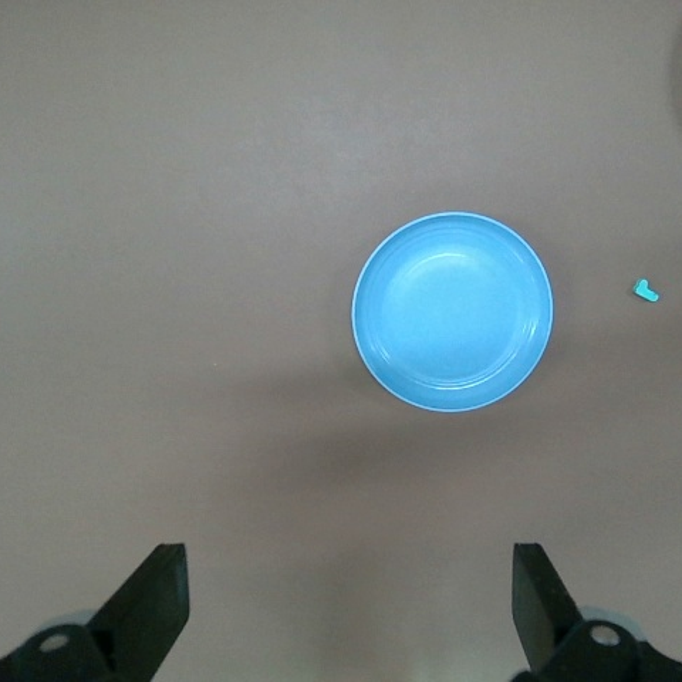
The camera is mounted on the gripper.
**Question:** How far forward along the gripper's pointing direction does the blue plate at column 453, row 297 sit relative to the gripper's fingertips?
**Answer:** It's 15.7 in.

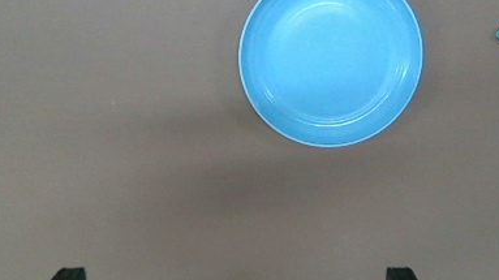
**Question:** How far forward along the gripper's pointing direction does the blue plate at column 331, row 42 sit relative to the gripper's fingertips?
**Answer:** It's 15.7 in.

